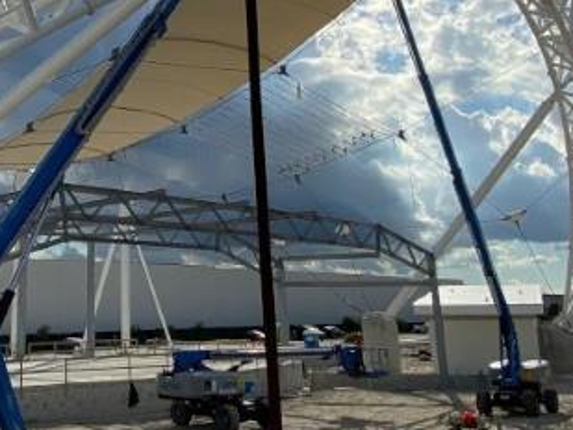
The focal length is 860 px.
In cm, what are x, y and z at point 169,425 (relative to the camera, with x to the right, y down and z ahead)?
(-358, 636, 2631)

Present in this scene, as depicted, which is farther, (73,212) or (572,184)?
(572,184)

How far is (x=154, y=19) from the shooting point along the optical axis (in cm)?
1488

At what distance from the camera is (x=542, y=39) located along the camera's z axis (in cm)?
3667

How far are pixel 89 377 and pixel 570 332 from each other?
25.5m

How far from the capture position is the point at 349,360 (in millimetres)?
40869

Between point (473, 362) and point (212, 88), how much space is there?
2054 cm

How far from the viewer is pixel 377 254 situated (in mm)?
41802

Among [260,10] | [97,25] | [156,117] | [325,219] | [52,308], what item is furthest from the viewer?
[52,308]

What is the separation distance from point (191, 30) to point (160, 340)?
2044 inches

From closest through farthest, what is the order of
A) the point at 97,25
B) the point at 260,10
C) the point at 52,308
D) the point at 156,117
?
the point at 97,25 → the point at 260,10 → the point at 156,117 → the point at 52,308

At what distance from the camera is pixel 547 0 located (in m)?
33.8

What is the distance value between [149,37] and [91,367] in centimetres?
2617

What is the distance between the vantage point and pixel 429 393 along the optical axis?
117 ft

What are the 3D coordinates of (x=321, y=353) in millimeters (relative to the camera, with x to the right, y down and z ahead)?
(1491, 6470, 42136)

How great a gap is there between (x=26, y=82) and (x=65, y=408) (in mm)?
15816

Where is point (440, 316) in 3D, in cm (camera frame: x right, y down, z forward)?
(656, 440, 4036)

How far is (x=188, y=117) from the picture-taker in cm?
3321

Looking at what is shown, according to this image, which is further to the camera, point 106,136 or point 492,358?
point 492,358

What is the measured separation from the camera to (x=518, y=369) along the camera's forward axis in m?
28.5

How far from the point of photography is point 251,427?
26.5m

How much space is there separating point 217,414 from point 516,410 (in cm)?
962
